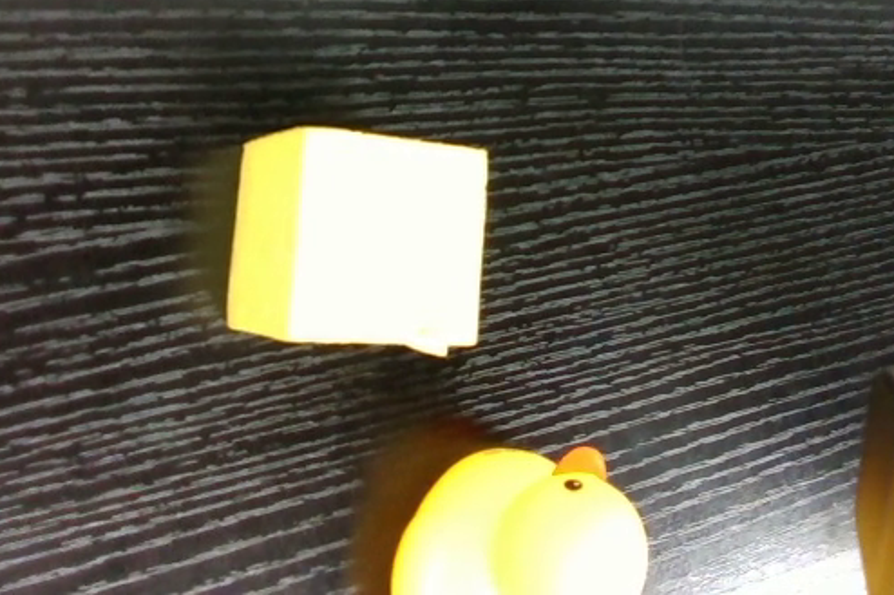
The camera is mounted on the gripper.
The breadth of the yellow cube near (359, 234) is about 5cm.
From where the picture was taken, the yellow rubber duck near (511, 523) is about 20cm away.
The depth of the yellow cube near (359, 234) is 19cm.
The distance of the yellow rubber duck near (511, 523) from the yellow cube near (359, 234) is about 6cm.
